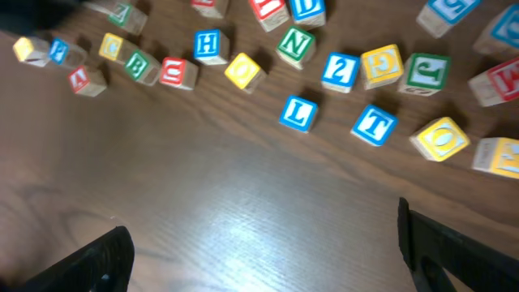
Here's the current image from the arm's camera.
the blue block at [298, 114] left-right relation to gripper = right
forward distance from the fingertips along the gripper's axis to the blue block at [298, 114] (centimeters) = 18.3
